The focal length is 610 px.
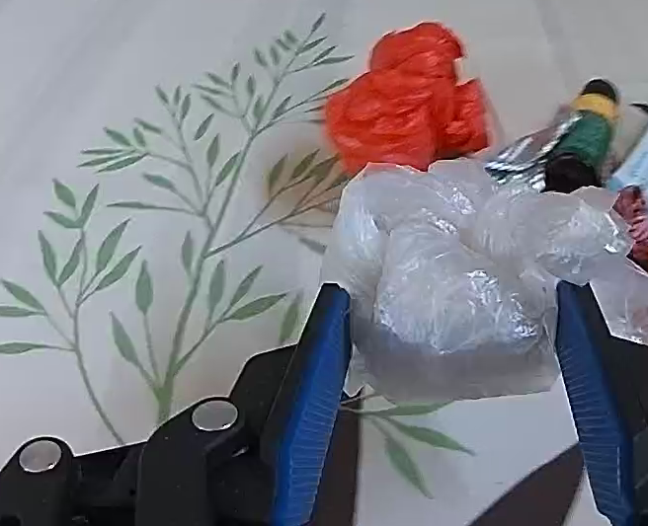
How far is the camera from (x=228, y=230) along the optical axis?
23.6 centimetres

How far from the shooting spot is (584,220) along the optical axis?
118mm

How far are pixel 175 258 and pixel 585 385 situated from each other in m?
0.169

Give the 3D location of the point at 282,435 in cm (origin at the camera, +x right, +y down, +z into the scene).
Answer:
(-0.7, 2.4, 8.3)

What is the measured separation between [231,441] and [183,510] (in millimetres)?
16

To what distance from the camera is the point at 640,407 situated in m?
0.077

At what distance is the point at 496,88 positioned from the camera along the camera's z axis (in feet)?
0.932

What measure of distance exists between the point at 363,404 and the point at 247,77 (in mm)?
191

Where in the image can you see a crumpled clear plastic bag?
[464,266]

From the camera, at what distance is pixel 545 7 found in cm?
34.0

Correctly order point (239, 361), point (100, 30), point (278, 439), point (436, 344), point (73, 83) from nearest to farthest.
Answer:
point (278, 439), point (436, 344), point (239, 361), point (73, 83), point (100, 30)

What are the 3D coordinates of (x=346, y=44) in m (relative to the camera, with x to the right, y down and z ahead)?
(0.010, -0.120, 0.320)

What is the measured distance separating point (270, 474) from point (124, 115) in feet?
0.833

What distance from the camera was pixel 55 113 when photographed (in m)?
0.298

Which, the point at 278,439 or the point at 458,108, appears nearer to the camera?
the point at 278,439

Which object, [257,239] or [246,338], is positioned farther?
[257,239]

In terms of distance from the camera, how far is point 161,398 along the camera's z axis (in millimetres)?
191

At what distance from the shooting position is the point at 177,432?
8.3 cm
